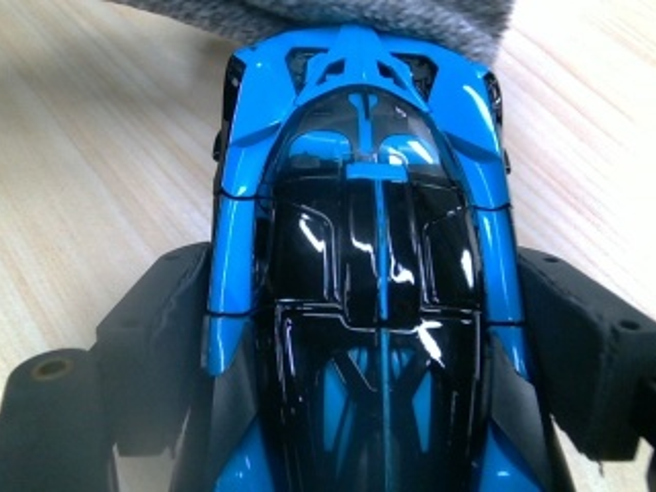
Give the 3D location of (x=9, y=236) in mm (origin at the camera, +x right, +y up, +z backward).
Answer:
(-105, 3, -142)

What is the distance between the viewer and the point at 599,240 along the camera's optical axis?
6.24 inches

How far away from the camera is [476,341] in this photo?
0.254ft

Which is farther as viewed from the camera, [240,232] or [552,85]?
[552,85]

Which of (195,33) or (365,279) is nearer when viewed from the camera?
(365,279)

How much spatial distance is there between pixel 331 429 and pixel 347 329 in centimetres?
1.6

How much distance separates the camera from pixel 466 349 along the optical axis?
0.08 m

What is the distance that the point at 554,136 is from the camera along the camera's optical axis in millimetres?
177

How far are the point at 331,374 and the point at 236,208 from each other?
1.32 inches

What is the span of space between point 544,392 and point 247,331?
5.2cm

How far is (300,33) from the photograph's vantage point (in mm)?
101

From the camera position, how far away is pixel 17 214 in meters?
0.15

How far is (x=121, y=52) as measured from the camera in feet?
0.59

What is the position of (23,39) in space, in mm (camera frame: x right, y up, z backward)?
(-125, 85, -178)

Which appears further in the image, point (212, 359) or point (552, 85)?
point (552, 85)

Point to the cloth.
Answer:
(374,17)

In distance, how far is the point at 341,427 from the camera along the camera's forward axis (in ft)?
0.23

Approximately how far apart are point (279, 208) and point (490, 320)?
4.3 centimetres
